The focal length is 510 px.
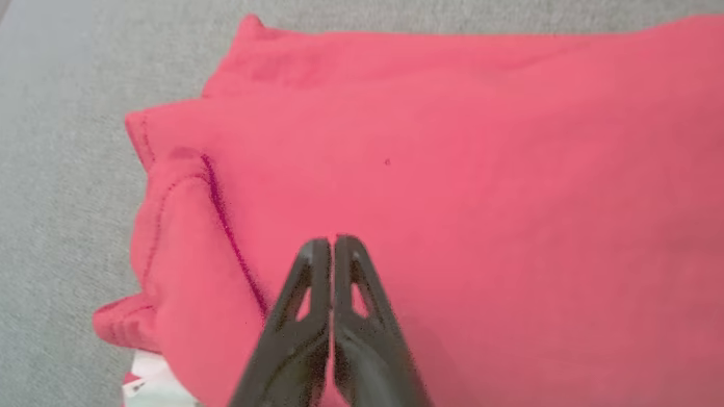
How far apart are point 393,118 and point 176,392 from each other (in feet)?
0.34

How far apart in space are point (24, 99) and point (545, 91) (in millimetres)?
359

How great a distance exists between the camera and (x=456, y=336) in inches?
4.81

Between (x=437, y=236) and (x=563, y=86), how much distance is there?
0.05 metres

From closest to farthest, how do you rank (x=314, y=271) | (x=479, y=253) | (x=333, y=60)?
(x=314, y=271)
(x=479, y=253)
(x=333, y=60)

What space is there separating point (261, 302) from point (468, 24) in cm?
10.9

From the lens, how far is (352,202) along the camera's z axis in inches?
5.53

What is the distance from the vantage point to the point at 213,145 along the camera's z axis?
0.561 ft

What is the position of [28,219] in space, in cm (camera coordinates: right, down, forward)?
(-19.8, 0.9, 29.0)

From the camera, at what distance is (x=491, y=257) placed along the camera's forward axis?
0.402 feet

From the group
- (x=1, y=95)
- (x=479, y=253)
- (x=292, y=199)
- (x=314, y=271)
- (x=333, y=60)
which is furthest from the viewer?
(x=1, y=95)

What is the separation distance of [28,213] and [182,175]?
191 millimetres

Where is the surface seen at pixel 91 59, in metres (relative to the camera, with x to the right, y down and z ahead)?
(-0.166, -0.088, 0.303)

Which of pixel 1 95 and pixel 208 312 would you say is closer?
pixel 208 312

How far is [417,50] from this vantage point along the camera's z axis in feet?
0.54

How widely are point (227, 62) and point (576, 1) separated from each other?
12.3 centimetres

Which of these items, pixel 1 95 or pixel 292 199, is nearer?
pixel 292 199

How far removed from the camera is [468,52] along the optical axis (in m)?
0.15

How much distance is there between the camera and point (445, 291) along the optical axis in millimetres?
125

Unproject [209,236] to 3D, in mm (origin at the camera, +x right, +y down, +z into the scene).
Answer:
(-46, 10, 150)

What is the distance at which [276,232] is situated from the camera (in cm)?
15.1

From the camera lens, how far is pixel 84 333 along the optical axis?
23.3cm

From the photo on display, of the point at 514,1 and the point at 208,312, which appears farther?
the point at 514,1
